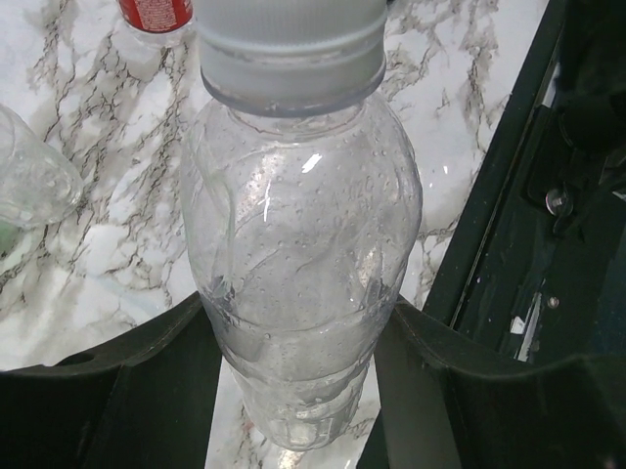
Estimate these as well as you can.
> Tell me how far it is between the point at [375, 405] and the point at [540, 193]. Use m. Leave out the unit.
0.258
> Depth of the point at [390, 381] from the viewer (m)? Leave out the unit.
0.105
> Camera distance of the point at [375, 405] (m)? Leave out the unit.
0.314
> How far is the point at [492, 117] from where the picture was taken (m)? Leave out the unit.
0.386
